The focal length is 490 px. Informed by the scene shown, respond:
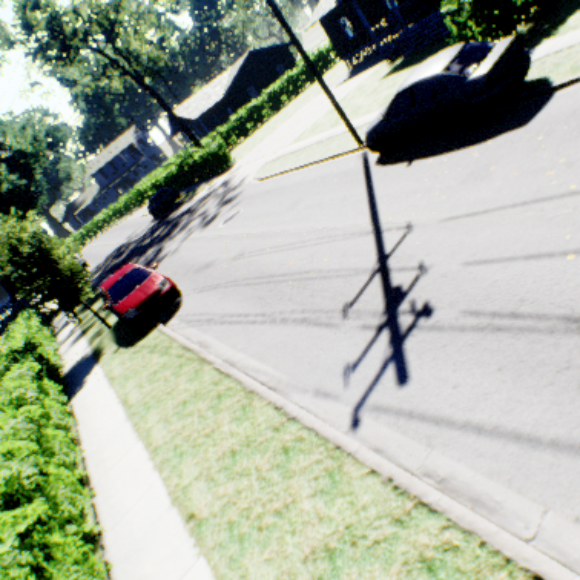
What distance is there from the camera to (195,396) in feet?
31.0

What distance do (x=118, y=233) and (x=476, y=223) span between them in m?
50.9

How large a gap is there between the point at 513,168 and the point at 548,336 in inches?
181

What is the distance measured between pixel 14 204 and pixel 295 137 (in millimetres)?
41702

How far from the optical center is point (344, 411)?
6478mm

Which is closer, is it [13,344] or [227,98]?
[13,344]

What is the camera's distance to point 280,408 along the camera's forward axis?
7286 millimetres

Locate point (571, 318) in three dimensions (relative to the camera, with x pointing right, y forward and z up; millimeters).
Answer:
(3072, 5207, -303)

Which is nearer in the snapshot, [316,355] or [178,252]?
[316,355]

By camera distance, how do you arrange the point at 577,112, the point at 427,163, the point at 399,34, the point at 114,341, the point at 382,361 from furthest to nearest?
the point at 399,34
the point at 114,341
the point at 427,163
the point at 577,112
the point at 382,361

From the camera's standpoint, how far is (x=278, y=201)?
1843 centimetres

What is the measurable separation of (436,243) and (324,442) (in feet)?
13.5

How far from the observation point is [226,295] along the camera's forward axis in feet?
44.4

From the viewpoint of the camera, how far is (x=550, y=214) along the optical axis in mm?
6901

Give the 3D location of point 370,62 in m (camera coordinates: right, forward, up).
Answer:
(5.94, 35.30, 16.69)

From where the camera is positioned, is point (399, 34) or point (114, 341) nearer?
point (114, 341)

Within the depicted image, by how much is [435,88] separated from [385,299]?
6414mm

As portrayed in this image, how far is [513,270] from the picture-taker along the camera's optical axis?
6.46m

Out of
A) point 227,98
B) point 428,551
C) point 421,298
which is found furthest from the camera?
point 227,98

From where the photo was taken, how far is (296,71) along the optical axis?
5290 cm

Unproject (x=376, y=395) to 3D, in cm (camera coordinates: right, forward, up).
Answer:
(113, 632, -135)

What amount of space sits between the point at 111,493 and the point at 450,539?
21.1 feet

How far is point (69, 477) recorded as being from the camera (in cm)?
882
